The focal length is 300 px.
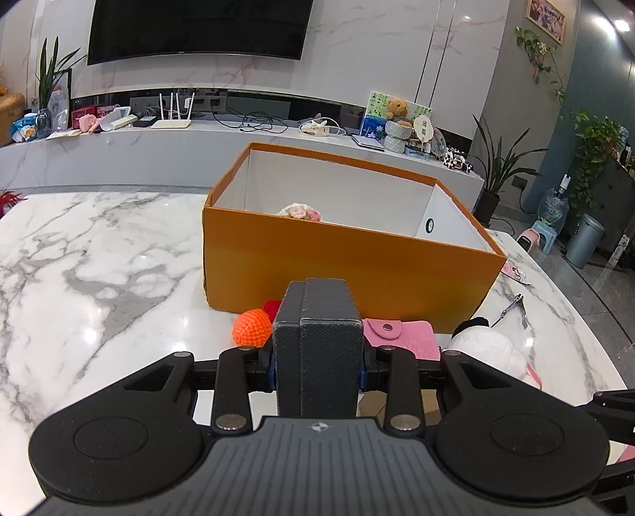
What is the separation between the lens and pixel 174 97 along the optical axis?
1241 mm

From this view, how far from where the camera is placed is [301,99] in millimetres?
1469

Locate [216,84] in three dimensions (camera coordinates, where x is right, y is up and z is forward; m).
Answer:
(-0.545, 0.969, 1.304)

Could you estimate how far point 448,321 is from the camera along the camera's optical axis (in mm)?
312

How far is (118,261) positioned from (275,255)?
8.89 inches

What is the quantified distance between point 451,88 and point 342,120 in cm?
71.7

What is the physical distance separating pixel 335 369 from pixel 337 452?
0.153 feet

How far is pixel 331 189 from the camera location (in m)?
0.434

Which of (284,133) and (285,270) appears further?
(284,133)

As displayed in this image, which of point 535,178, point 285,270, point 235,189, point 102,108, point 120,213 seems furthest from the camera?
point 535,178

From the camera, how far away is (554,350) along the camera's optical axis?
1.077ft

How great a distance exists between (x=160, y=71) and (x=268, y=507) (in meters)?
1.801

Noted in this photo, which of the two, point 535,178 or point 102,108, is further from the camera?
point 535,178

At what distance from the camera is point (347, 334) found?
98mm

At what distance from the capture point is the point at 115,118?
1173mm

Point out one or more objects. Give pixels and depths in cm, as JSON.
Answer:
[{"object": "orange crochet ball", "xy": [250, 328], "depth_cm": 23.6}, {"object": "open orange box", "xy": [349, 266], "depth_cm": 25.7}, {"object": "marble table", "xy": [99, 278], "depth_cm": 28.4}, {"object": "dark grey box", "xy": [318, 341], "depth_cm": 9.7}]

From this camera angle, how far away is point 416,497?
0.038 metres

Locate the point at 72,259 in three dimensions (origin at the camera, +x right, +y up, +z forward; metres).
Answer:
(-0.329, 0.008, 0.294)
